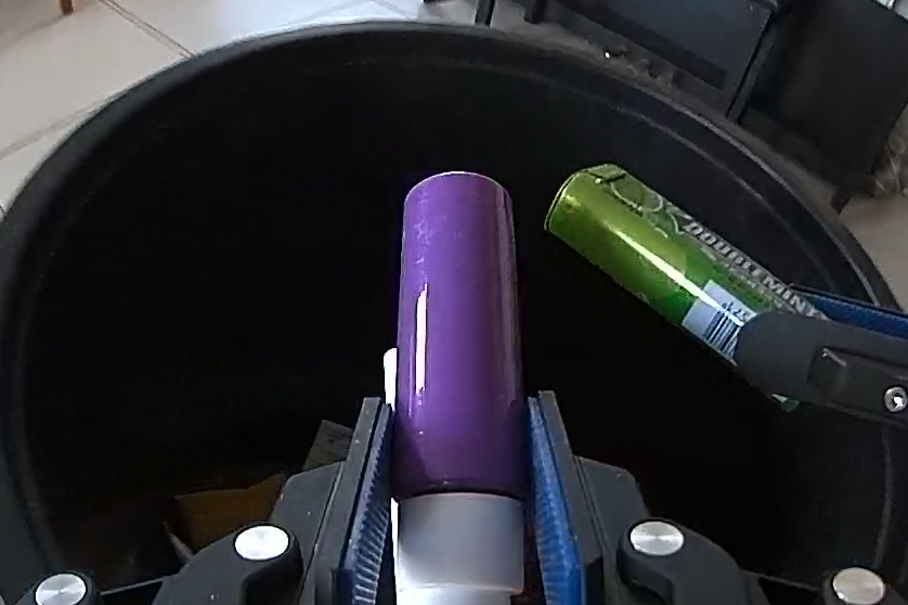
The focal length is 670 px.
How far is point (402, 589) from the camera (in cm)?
9.9
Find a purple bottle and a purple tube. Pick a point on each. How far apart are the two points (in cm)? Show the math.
Purple bottle: pixel (459, 430), depth ≈ 11.2 cm
Purple tube: pixel (459, 362), depth ≈ 12.1 cm
Difference in the image plane ≈ 1.0 cm
Depth difference = 12.1 - 11.2 = 0.9 cm
Distance = sqrt(difference in the image plane^2 + depth difference^2) = sqrt(1.0^2 + 0.9^2) = 1.3 cm
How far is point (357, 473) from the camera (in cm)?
9.5
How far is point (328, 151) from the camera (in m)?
0.242
